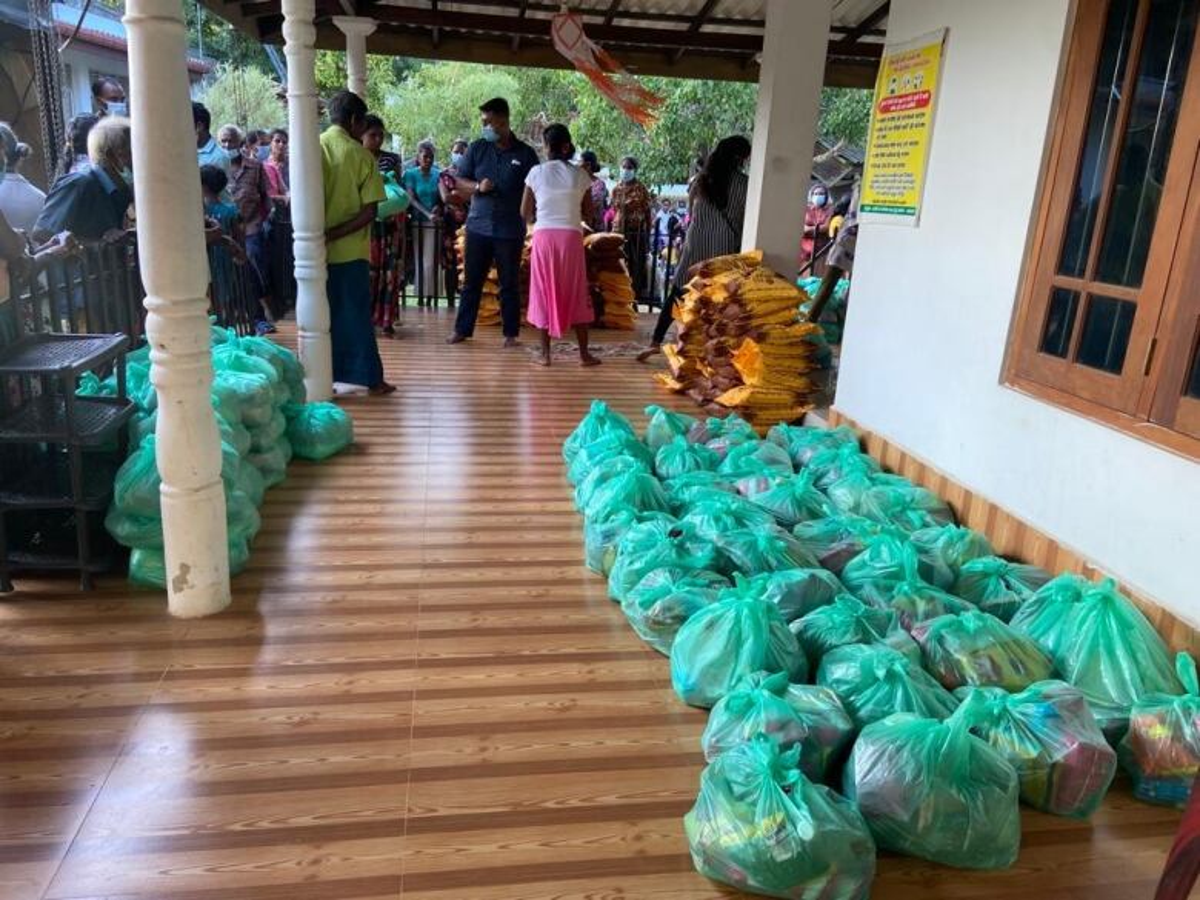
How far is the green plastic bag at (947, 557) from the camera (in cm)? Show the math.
Endpoints: (925, 578), (979, 533)
True size ≈ 24.8 cm
Size in pixels = √((979 − 925)² + (578 − 533)²) = 70 px
Focal length ≈ 890 px
Depth = focal length × true size / size in pixels = 890 × 24.8 / 70 = 315.3 cm
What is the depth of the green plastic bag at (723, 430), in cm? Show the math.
Endpoints: (688, 434), (754, 429)
True size ≈ 34.1 cm
Size in pixels = √((754 − 688)² + (434 − 429)²) = 66 px
Depth = focal length × true size / size in pixels = 890 × 34.1 / 66 = 459.8 cm
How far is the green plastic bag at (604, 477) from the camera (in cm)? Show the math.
Endpoints: (574, 506), (646, 464)
True size ≈ 35.1 cm
Size in pixels = √((646 − 574)² + (506 − 464)²) = 83 px
Depth = focal length × true size / size in pixels = 890 × 35.1 / 83 = 376.4 cm
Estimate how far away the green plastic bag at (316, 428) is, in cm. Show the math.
Endpoints: (286, 432), (354, 432)
True size ≈ 33.8 cm
Size in pixels = 354 − 286 = 68 px
Depth = focal length × true size / size in pixels = 890 × 33.8 / 68 = 442.4 cm
